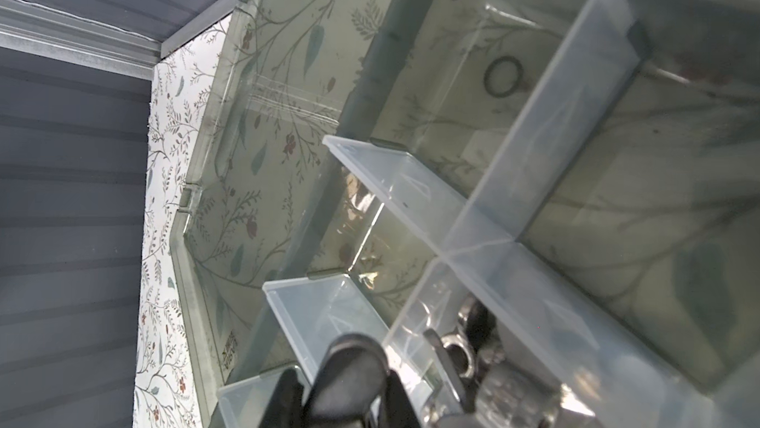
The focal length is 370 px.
Relative to where the gripper currently aims, the silver wing nut at x=350, y=372 lies 0.003 metres to the right and 0.015 metres up.
Along the camera's viewing axis, the silver wing nut at x=350, y=372 is 0.081 metres out.
